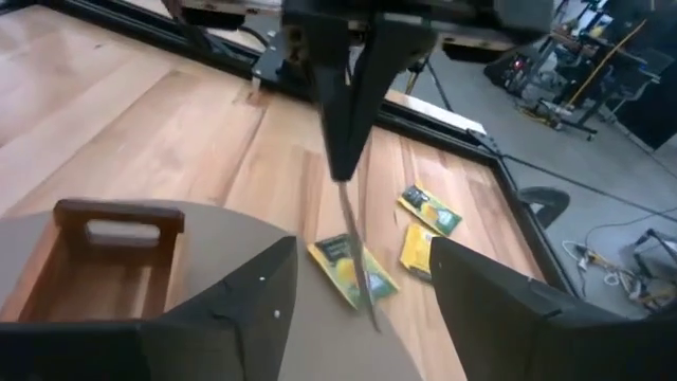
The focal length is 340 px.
Going 3 inches along the direction the fingers point: short of the wooden tray @ (102, 274) still? Yes or no?
Answer: yes
lateral offset of the wooden tray @ (102, 274) from the gripper fingers? Answer in a sentence.
Answer: Taken left-right from the claw, the wooden tray @ (102, 274) is located 6.6 inches to the left.
